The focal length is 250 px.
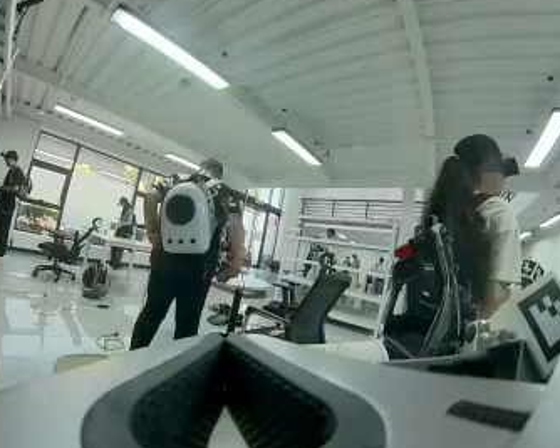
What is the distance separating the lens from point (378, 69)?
7.285ft

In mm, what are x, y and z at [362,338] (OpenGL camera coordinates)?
(1277, -1678, -3668)

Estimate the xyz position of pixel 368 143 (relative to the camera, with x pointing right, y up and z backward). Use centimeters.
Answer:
(131.4, 115.3, -364.5)

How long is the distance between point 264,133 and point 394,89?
1.99m

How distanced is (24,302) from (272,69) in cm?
349.6

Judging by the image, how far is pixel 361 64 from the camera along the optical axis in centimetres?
219.3

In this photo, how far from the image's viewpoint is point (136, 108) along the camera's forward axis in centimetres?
325.3

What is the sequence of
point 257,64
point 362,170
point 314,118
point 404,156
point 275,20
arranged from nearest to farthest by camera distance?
point 275,20 < point 257,64 < point 314,118 < point 404,156 < point 362,170

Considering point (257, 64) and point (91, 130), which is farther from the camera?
point (91, 130)

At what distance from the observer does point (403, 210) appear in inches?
169.27

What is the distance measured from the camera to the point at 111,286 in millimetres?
3157

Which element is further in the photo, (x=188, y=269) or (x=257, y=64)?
(x=257, y=64)

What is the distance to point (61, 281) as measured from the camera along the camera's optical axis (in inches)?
100.24

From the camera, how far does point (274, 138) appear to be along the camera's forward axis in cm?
390.8

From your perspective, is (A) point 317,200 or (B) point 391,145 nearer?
(B) point 391,145

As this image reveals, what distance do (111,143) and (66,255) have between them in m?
2.64

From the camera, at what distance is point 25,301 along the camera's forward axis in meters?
1.64

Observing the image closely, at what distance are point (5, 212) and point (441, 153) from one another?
6.40 m

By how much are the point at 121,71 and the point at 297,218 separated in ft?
12.29

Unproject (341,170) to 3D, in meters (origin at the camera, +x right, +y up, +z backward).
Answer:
(1.163, 0.992, -4.768)

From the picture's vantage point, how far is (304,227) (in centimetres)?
480.1

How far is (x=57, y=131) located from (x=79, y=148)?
0.57 m

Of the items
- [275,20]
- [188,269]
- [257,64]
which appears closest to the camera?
[188,269]
